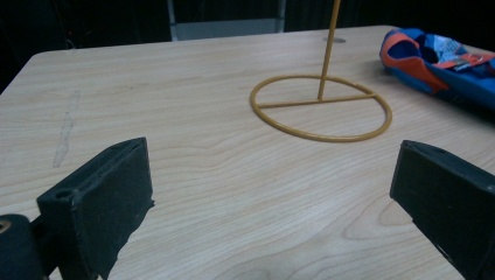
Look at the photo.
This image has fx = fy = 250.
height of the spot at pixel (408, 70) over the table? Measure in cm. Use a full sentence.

Relative to the table, the height of the spot at pixel (408, 70) is 2.4 centimetres.

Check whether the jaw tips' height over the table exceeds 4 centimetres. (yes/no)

Yes.

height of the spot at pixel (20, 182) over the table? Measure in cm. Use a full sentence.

Measured up from the table, the spot at pixel (20, 182) is at 0.0 centimetres.

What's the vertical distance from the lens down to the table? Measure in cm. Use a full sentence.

The lens's height over the table is 13.6 centimetres.

